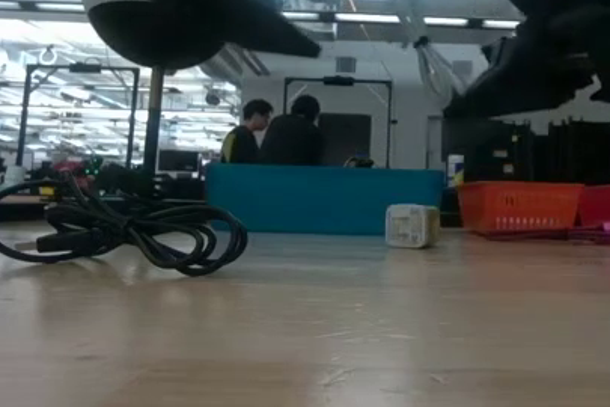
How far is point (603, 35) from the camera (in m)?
0.289
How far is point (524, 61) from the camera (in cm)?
35.7
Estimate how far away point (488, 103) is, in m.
0.369
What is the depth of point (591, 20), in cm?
28.7
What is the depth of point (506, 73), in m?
0.362
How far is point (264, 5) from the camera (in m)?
0.388
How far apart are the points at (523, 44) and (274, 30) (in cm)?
19.3
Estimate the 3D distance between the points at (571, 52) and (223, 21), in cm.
25.8
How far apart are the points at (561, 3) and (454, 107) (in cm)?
10.7
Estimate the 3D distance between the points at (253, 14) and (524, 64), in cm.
21.5
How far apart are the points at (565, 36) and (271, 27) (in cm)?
22.2
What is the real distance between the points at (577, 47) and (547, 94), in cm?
3.8
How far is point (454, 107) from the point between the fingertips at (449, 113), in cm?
0.7
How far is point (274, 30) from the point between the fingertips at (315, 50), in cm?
3.8
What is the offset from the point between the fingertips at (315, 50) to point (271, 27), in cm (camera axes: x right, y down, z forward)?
-3.2, -1.4, -2.2
